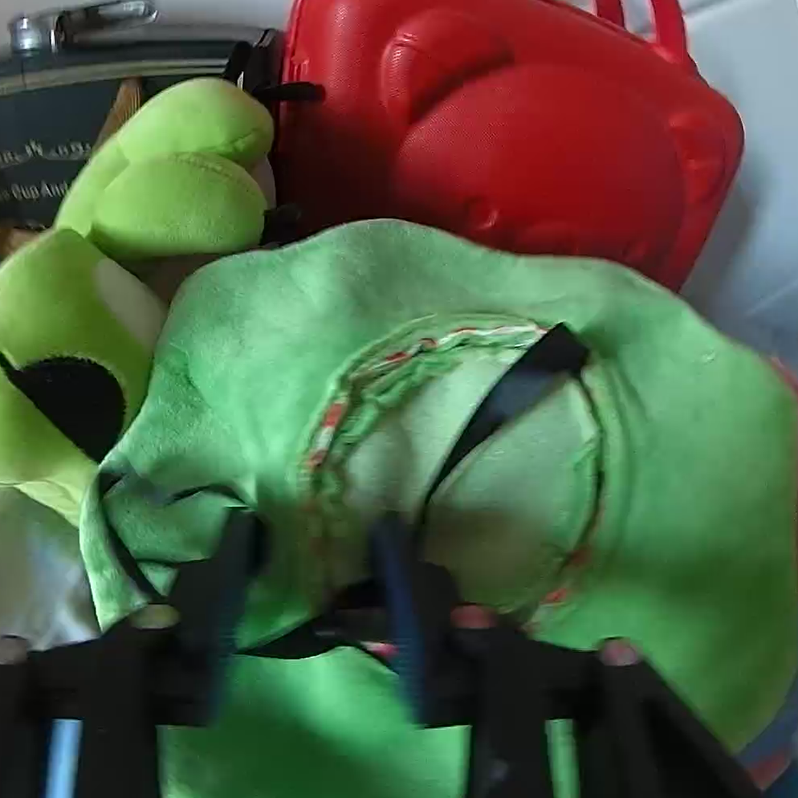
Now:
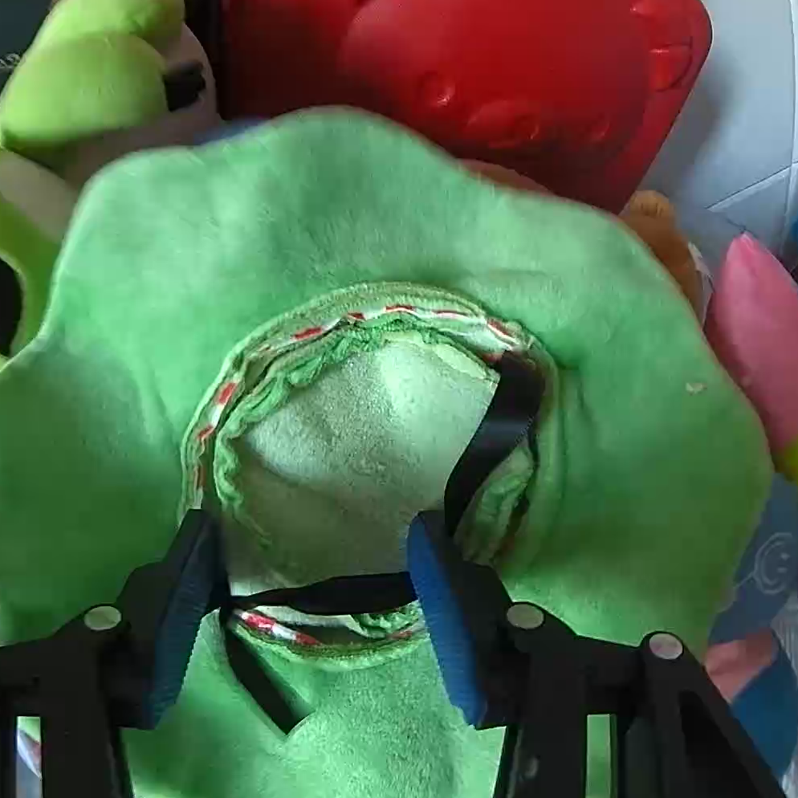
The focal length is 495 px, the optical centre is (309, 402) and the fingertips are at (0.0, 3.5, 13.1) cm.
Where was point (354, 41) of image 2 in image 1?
[406, 162]
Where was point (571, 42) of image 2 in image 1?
[615, 160]
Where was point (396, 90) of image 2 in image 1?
[445, 212]
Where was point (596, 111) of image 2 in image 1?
[635, 230]
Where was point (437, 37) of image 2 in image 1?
[483, 158]
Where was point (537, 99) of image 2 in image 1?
[578, 221]
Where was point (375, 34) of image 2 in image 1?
[425, 155]
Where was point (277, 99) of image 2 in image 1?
[335, 215]
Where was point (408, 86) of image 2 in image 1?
[456, 209]
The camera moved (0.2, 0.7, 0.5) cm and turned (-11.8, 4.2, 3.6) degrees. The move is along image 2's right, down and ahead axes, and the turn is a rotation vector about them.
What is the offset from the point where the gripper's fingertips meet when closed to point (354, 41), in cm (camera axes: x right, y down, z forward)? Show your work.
Same point in image 1: (406, 162)
Lens distortion: too large to triangulate
Depth ≈ 16.9 cm
Right of the camera ≈ 1.9 cm
Down from the camera ≈ -15.4 cm
Offset = (right, down, depth) - fingertips = (1.9, -15.4, 16.9) - (0.0, 3.5, 13.1) = (1.9, -18.9, 3.8) cm
Between the fingers? no
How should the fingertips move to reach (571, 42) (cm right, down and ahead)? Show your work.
Same point in image 1: (615, 160)
Lens distortion: too large to triangulate
Depth ≈ 15.6 cm
Right of the camera ≈ 11.9 cm
Down from the camera ≈ -16.3 cm
Offset = (right, down, depth) - fingertips = (11.9, -16.3, 15.6) - (0.0, 3.5, 13.1) = (11.9, -19.8, 2.5) cm
Between the fingers? no
